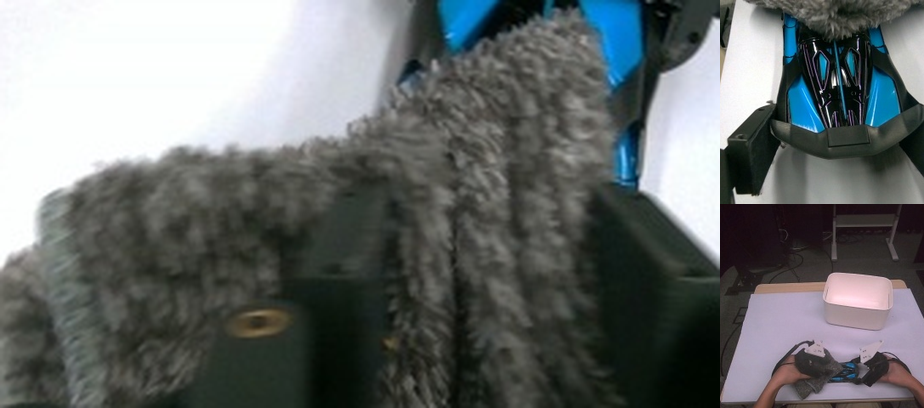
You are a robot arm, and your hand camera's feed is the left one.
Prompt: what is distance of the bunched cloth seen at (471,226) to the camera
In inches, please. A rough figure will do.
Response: 4 in, roughly.

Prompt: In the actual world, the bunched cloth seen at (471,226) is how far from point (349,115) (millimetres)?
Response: Estimated: 82 mm.

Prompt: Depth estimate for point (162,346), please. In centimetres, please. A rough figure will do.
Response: That's 10 cm.

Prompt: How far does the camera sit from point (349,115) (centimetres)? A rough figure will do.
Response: The depth is 17 cm.

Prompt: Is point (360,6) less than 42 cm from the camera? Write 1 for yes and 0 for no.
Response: 1

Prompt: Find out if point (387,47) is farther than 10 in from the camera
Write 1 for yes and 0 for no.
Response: 0

